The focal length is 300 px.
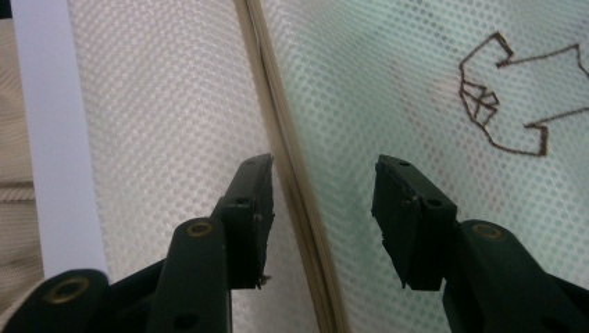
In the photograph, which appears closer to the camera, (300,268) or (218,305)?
(218,305)

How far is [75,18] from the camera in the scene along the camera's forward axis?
0.495 ft

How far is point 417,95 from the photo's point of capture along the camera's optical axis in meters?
0.147

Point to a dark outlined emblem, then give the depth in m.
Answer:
(518,97), 0.140 m

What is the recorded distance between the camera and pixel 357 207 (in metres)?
0.129

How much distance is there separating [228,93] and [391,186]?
93mm

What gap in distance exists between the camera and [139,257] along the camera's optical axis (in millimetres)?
117

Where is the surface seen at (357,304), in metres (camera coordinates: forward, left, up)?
(0.123, -0.026, -0.057)

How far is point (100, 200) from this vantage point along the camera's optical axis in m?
0.139

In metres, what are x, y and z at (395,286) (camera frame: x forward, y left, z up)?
(0.112, -0.038, -0.045)

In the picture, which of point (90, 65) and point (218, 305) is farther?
point (90, 65)

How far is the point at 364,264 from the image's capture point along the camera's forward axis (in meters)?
0.123

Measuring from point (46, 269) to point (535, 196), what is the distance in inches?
8.85

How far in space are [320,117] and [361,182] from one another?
3.5 centimetres

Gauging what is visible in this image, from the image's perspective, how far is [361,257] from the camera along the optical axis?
0.402 feet

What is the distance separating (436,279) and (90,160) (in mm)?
152

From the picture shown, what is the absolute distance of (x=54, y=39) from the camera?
0.153 meters

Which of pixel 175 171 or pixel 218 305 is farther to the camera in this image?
pixel 175 171
